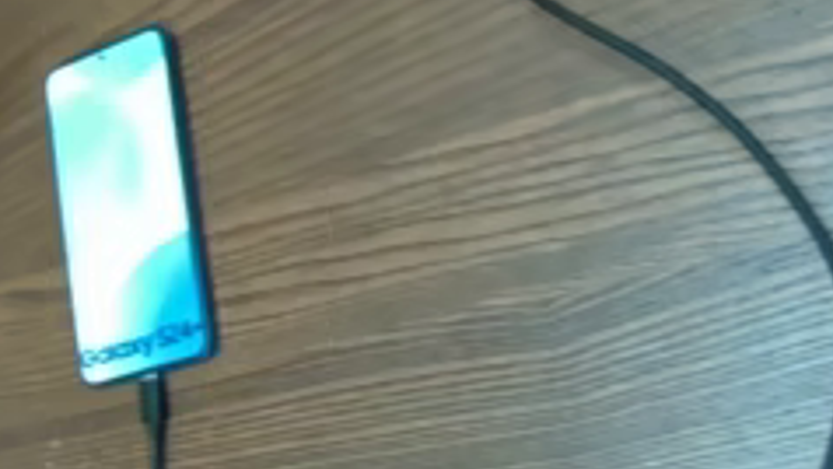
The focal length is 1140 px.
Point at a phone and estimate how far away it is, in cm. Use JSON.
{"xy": [138, 274], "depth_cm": 51.7}
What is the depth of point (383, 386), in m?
0.466
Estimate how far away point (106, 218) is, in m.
0.527
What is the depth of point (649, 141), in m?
0.427
